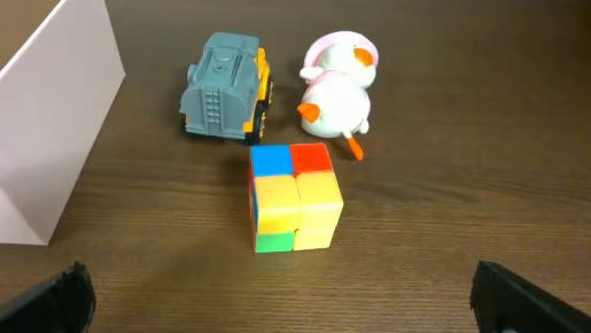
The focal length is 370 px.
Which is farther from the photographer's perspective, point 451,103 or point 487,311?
point 451,103

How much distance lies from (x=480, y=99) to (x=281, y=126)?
20.9 cm

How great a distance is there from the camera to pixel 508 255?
0.265 meters

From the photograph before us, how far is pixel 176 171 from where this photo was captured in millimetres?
280

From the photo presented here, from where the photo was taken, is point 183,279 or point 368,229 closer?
point 183,279

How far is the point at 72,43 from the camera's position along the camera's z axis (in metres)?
0.241

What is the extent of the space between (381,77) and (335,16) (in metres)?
0.132

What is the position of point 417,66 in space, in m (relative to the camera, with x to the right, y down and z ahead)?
(0.133, -0.110, 0.412)

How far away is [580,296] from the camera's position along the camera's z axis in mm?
250

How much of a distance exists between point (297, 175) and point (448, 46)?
12.67 inches

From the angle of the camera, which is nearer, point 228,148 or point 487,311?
point 487,311

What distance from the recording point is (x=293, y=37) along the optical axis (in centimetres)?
42.6

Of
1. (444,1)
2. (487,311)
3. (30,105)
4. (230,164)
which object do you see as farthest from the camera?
(444,1)

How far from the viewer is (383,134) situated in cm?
33.2

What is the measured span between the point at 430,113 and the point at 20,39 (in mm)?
382

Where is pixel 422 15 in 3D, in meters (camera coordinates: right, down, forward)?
(0.169, -0.201, 0.494)

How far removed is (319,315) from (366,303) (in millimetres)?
30

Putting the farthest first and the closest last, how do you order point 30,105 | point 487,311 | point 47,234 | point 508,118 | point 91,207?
point 508,118, point 91,207, point 47,234, point 30,105, point 487,311

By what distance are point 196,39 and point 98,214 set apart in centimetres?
23.6

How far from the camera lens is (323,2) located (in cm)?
49.2

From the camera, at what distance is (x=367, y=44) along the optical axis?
334 millimetres

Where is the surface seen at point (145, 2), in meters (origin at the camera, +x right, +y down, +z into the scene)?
(-0.190, -0.207, 0.450)

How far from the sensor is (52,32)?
215 mm
